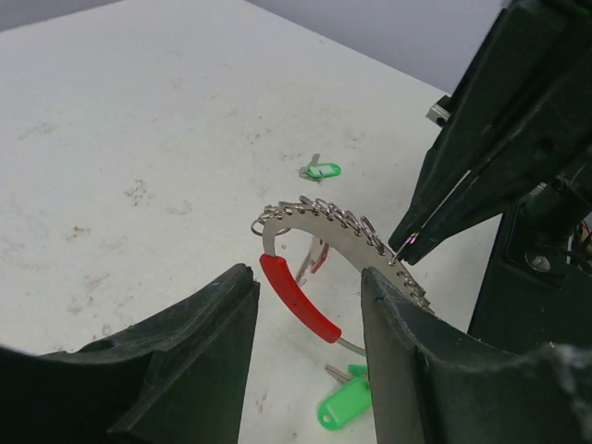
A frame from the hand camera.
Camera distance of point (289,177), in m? 0.472 m
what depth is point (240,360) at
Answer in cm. 12.0 cm
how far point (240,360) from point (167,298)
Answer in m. 0.241 m
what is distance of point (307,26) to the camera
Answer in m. 0.819 m
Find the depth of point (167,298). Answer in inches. 13.5 in
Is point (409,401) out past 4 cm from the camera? yes
